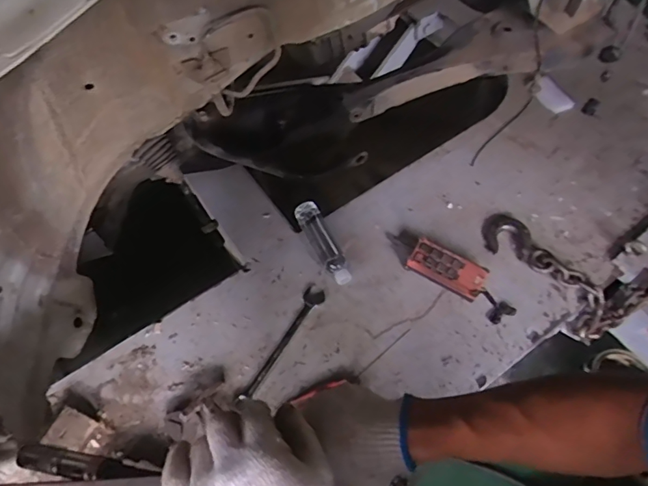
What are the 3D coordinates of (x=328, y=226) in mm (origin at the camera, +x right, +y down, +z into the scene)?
(10, -38, 1097)

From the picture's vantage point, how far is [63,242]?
61.9cm

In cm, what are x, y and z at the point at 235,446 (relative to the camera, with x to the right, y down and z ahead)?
(-6.6, 15.0, 35.6)

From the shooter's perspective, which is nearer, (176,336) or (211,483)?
(211,483)

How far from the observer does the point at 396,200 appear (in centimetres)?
116.1

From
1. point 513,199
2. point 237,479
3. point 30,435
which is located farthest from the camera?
point 513,199

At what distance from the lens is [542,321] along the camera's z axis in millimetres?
1000

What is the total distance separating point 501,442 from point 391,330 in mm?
593

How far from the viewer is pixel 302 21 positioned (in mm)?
580

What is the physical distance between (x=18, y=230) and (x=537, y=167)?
1.111 metres

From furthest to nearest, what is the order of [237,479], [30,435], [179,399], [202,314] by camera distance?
[202,314], [179,399], [30,435], [237,479]

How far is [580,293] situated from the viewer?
1021mm

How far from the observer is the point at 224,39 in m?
0.564

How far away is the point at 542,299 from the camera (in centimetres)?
102.1

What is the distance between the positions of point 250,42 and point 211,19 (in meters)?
0.056

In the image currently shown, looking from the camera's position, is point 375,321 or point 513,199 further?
point 513,199

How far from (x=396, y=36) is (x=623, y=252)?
1021 mm

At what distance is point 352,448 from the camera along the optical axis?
1.334 feet

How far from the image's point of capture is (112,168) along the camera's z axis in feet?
2.089

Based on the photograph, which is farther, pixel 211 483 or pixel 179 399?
pixel 179 399

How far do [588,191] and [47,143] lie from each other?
3.771 ft

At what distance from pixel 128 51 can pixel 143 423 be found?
709mm

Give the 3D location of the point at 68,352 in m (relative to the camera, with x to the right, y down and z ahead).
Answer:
(-0.336, 0.144, 0.634)
